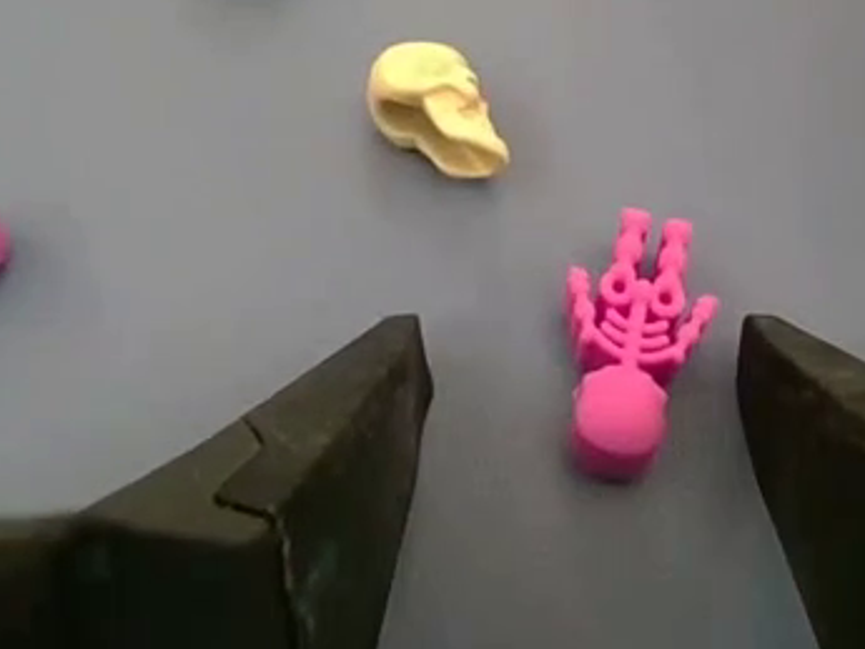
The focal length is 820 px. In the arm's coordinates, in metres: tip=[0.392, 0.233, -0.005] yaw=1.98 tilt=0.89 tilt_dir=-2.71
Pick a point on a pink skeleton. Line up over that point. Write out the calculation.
Pink skeleton: at (630, 342)
Spot straight below the gripper: (583, 369)
Gap right in the image ≈ 0.005 m
Gap up in the image ≈ 0.000 m
Image right, in the arm's axes = (cos(yaw), sin(yaw)) = (cos(1.98), sin(1.98)) = (-0.398, 0.917)
Image up, in the arm's axes = (-sin(yaw), cos(yaw)) = (-0.917, -0.398)
Move = gap right * image right + gap up * image up = 0.005 * (-0.398, 0.917) + 0.000 * (-0.917, -0.398) = (-0.002, 0.005) m
Target = tip + move = (0.392, 0.233) + (-0.002, 0.005) = (0.390, 0.238) m
Distance to move = sqrt((-0.002)^2 + 0.005^2) = 0.005 m
Lined up before the move (within 0.02 m)? 0.005 < 0.02, so yes
